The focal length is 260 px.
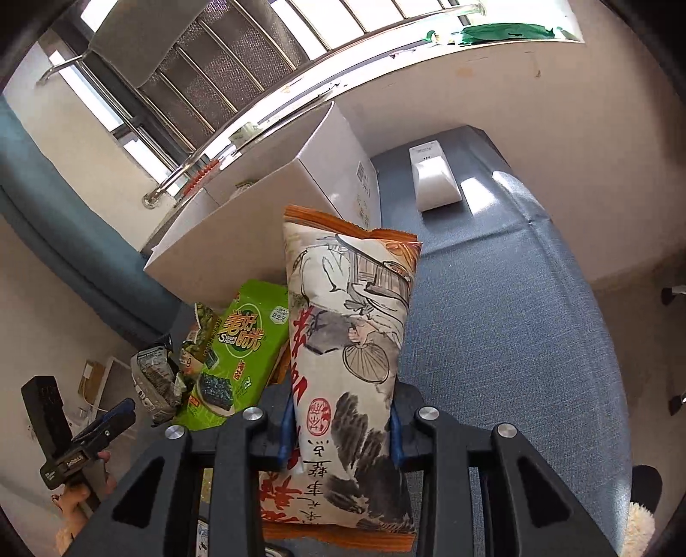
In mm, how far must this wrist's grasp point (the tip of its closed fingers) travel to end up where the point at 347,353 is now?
43

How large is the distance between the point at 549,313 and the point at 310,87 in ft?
3.100

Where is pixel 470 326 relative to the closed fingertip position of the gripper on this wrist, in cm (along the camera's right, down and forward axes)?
(8.5, -1.7, 2.6)

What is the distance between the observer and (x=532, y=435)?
97 mm

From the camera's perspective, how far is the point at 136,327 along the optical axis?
0.656 m

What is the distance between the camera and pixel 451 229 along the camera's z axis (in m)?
0.211

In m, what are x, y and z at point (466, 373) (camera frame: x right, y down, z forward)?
(0.077, 0.046, 0.140)

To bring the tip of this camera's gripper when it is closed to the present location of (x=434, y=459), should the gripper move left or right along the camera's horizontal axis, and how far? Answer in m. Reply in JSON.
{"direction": "right", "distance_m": 0.025}

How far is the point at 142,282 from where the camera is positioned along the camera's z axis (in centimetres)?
60.2

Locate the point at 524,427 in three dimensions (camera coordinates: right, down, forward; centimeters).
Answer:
(10.0, 7.1, 10.2)

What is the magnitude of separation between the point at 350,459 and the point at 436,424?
30 mm

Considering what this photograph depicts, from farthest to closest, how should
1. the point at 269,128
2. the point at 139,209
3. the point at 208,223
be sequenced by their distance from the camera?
the point at 139,209, the point at 269,128, the point at 208,223

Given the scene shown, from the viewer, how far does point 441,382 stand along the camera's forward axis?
146mm

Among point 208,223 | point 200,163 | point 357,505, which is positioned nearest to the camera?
point 357,505

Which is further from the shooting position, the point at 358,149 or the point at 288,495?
the point at 358,149

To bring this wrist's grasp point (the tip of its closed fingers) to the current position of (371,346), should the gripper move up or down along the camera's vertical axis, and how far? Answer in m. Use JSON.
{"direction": "up", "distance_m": 0.019}

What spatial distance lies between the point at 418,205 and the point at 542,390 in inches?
7.67

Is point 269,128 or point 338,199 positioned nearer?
point 338,199

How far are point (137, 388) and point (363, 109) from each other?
486 millimetres

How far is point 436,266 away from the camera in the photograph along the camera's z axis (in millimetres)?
198

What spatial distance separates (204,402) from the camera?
180 millimetres

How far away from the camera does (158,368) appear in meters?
0.237

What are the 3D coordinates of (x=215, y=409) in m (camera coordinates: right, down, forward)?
(-0.093, 0.087, 0.173)

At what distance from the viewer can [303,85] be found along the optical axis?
0.664m

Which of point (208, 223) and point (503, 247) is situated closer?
point (503, 247)

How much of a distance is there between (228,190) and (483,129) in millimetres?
442

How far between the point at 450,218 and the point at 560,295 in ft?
0.403
